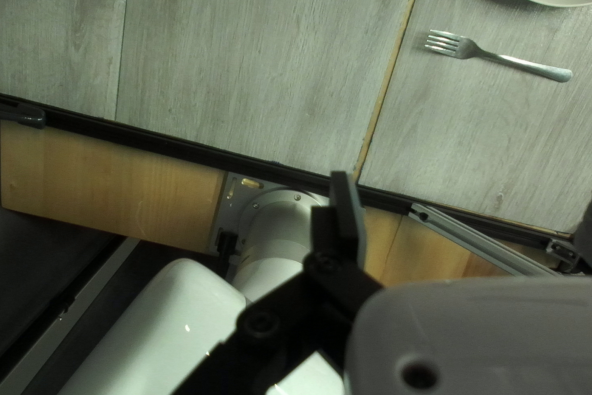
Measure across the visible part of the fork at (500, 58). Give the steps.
Real span ≈ 17.3 cm
Opposite edges: (427, 38), (570, 78)
Span in the image = √((570 − 427)² + (78 − 38)²) = 148 px
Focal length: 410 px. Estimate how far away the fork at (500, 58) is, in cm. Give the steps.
Distance = focal length × real span / span in the image = 410 × 17.3 / 148 = 47.9 cm
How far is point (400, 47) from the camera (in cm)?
46.8
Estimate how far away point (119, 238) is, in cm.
84.0
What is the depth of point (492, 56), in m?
0.467
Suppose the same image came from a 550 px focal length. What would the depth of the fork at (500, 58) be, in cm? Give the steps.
Distance = focal length × real span / span in the image = 550 × 17.3 / 148 = 64.3 cm
